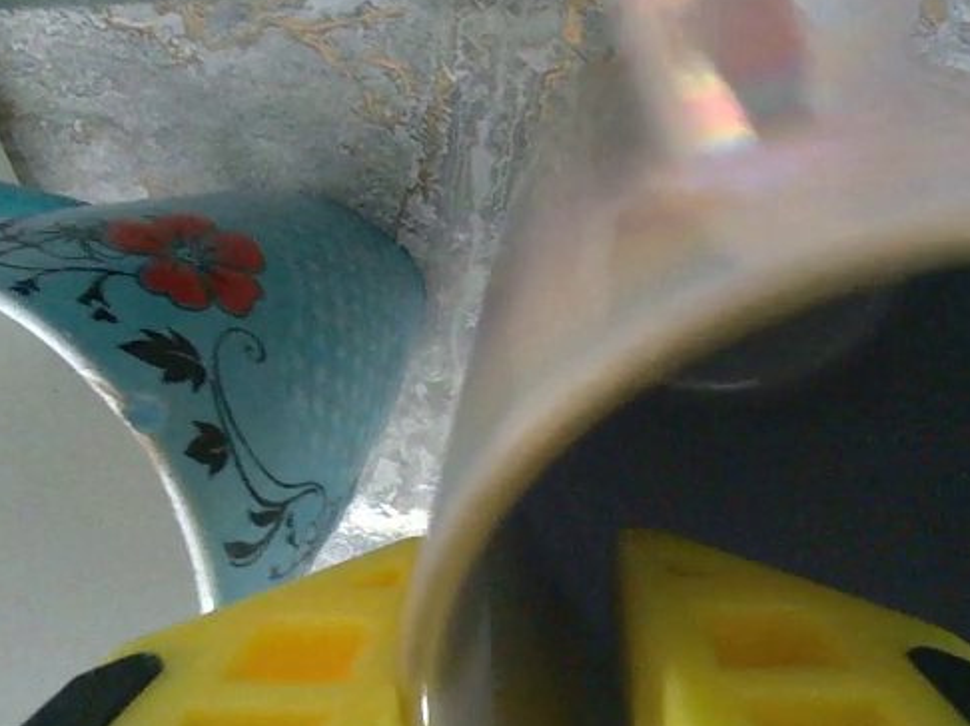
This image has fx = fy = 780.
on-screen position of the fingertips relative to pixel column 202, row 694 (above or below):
above
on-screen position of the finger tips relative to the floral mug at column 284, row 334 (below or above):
below
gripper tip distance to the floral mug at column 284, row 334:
5.8 centimetres
